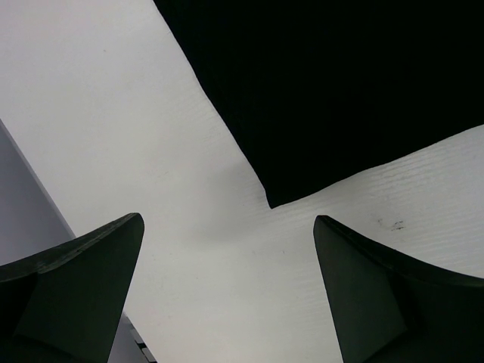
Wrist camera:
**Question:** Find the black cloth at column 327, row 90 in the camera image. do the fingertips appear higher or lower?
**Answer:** Lower.

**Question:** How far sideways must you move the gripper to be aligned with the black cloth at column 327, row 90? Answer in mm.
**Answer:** 59 millimetres to the right.

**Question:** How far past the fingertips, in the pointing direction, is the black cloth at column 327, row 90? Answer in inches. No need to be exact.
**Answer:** 3 inches.

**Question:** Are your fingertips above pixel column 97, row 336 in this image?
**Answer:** Yes.

